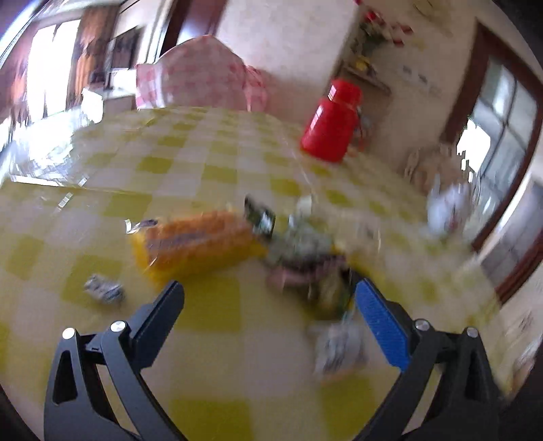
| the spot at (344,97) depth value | 45 cm. |
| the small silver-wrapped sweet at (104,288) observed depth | 12 cm. |
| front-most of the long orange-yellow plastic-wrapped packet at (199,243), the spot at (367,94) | The long orange-yellow plastic-wrapped packet at (199,243). |
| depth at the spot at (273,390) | 12 cm. |
